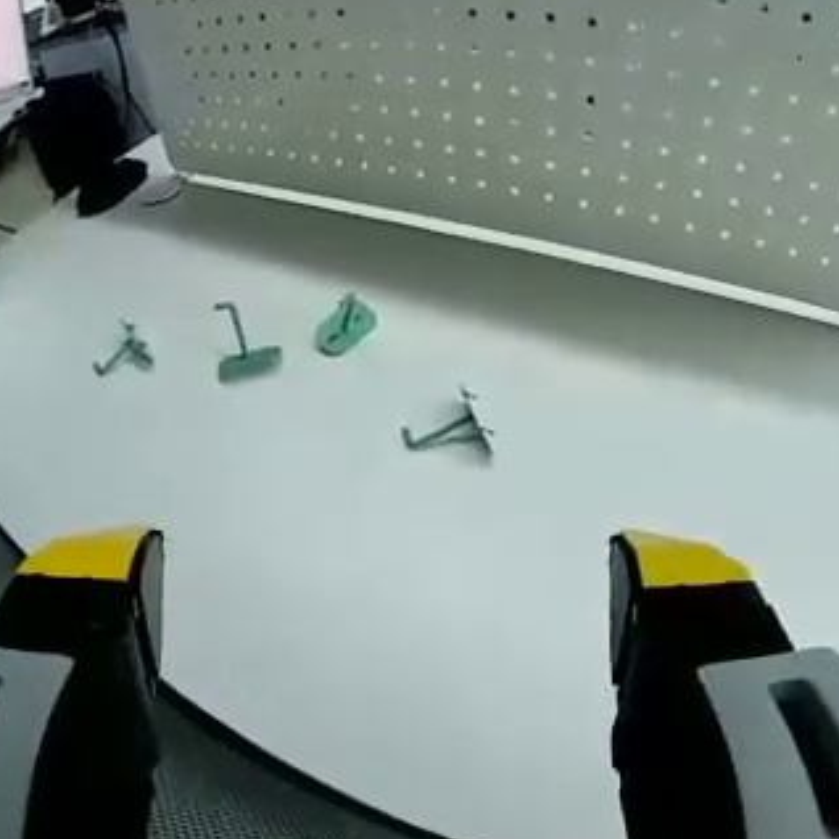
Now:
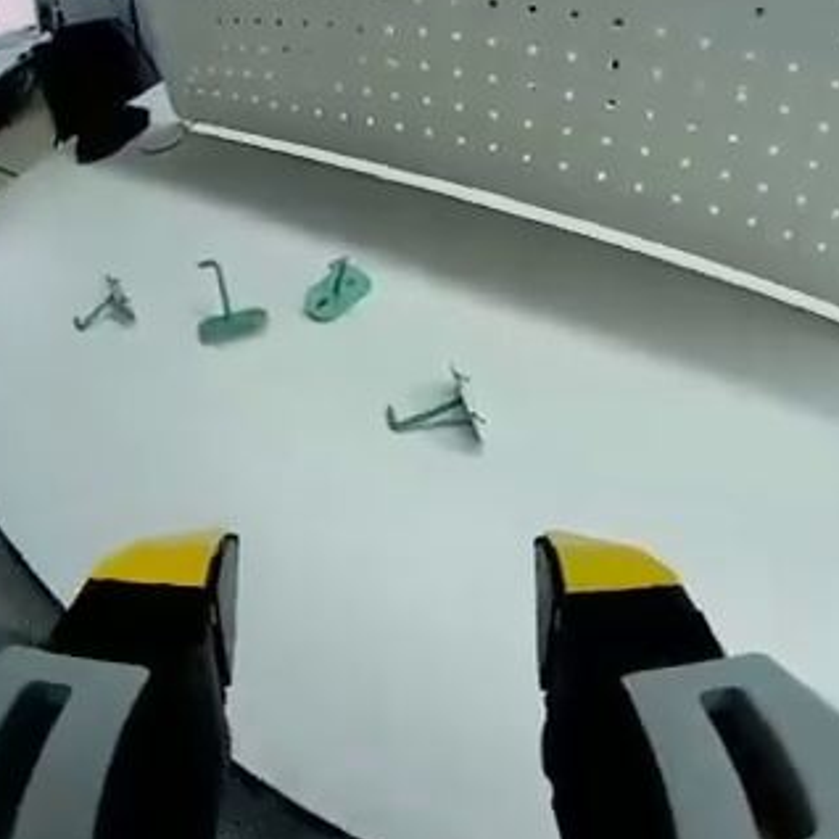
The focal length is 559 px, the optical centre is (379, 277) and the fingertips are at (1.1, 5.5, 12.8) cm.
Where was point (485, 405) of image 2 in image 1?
[490, 420]
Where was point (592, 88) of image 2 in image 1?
[570, 122]
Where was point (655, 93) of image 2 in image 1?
[629, 123]
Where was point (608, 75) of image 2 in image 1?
[584, 109]
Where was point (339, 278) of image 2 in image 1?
[347, 314]
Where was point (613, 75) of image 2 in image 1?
[589, 109]
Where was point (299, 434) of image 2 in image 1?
[321, 459]
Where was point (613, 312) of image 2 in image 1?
[607, 329]
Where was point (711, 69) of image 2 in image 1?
[678, 98]
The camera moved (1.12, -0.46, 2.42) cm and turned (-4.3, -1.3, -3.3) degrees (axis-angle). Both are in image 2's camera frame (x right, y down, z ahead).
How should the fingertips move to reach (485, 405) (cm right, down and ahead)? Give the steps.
Same point in image 1: (490, 420)
Lens distortion: too large to triangulate
Depth ≈ 28.1 cm
Right of the camera ≈ 5.5 cm
Down from the camera ≈ 6.6 cm
From the fingertips = (right, down, depth) - fingertips = (5.5, 6.6, 28.1) - (1.1, 5.5, 12.8) = (4.4, 1.1, 15.3) cm
Would closing now pinch that exact spot? no
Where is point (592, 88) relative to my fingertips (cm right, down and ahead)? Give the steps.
Same point in image 1: (570, 122)
Lens distortion: too large to triangulate
Depth ≈ 30.2 cm
Right of the camera ≈ 12.6 cm
Down from the camera ≈ -11.2 cm
From the fingertips = (right, down, depth) - fingertips = (12.6, -11.2, 30.2) - (1.1, 5.5, 12.8) = (11.5, -16.7, 17.4) cm
Would closing now pinch that exact spot? no
